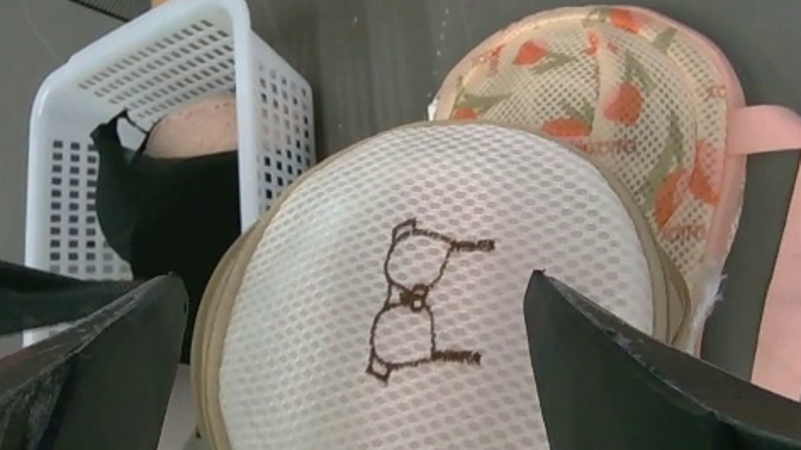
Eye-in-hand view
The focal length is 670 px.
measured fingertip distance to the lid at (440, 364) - 71 mm
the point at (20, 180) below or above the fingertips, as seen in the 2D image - above
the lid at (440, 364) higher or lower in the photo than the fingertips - lower
